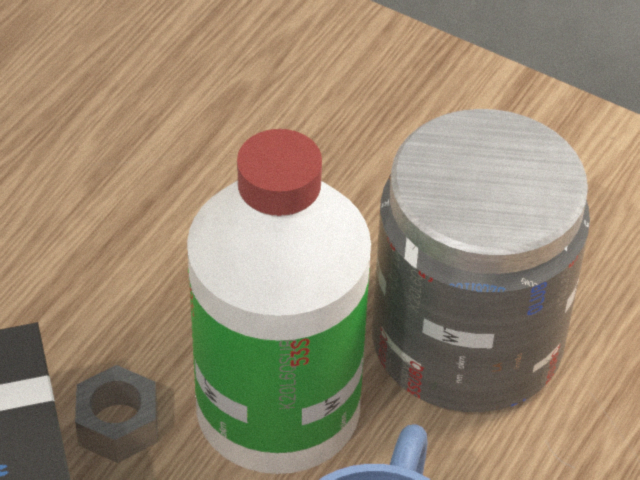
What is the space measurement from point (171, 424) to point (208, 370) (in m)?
0.056

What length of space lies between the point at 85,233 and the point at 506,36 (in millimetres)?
319

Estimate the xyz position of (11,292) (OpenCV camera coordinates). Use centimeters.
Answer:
(-13.4, 2.3, 79.2)

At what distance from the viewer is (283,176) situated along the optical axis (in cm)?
63.7

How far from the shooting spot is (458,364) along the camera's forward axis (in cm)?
72.6

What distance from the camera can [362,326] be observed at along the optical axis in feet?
2.289

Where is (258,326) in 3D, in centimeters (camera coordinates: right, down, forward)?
(-2.2, 3.1, 66.2)

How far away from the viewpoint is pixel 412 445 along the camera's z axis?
664mm

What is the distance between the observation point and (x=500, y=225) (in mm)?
684

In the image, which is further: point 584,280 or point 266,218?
point 584,280

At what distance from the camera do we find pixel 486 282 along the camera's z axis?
68.8cm

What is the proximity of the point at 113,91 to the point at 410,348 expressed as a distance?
22.5cm

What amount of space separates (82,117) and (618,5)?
298mm

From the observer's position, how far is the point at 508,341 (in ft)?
2.343

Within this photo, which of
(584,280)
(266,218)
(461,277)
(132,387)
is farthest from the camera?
(584,280)

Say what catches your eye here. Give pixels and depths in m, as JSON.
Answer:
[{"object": "bottle", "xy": [278, 309], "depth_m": 0.655}, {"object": "jar", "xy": [478, 259], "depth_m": 0.680}]

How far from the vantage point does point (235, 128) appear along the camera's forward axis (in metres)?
0.858

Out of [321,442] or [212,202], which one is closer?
[212,202]
